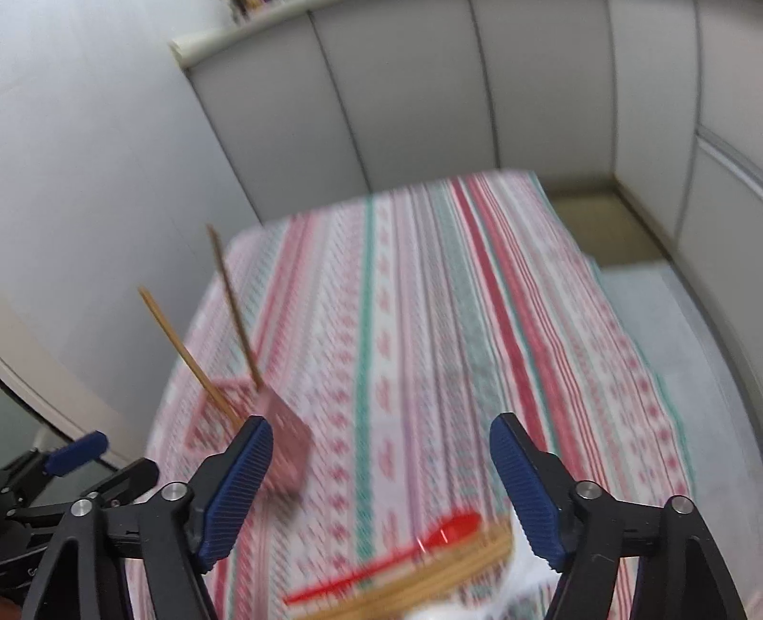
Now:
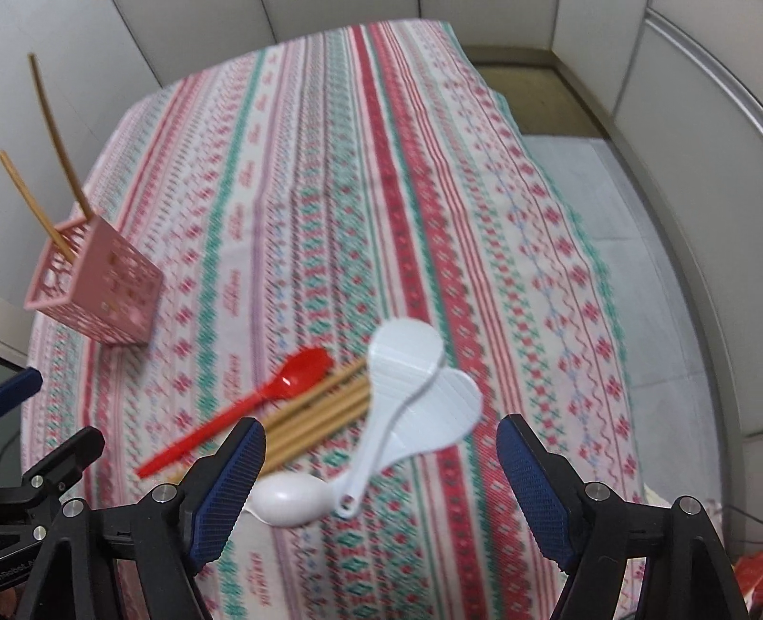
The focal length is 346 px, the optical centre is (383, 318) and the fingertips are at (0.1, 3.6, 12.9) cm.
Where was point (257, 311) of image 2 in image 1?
[413, 478]
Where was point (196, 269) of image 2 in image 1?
[347, 433]
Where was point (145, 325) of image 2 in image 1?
[296, 477]
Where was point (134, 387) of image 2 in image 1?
[284, 530]
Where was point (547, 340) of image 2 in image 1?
[640, 489]
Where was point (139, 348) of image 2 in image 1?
[291, 497]
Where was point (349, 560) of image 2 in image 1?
out of view
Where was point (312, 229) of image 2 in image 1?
[456, 407]
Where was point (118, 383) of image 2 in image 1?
[264, 523]
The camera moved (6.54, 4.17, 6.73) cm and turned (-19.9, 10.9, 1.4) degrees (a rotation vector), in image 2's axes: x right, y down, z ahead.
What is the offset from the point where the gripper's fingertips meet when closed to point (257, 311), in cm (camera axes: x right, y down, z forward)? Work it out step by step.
In image 1: (413, 478)
Lens distortion: too large to triangulate
Depth by eye ≈ 24.8 cm
Right of the camera ≈ -9.4 cm
Down from the camera ≈ -0.5 cm
From the fingertips = (right, down, depth) − fingertips = (-9.4, -0.5, 24.8) − (0.1, 3.6, 12.9) = (-9.5, -4.1, 11.9) cm
Is that point where the fingertips would close? no
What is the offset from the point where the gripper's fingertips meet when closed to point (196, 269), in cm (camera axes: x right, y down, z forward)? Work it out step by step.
In image 1: (347, 433)
Lens distortion: too large to triangulate
Depth by eye ≈ 26.9 cm
Right of the camera ≈ -16.4 cm
Down from the camera ≈ -4.3 cm
From the fingertips = (right, down, depth) − fingertips = (-16.4, -4.3, 26.9) − (0.1, 3.6, 12.9) = (-16.5, -7.9, 14.0) cm
Is that point where the fingertips would close? no
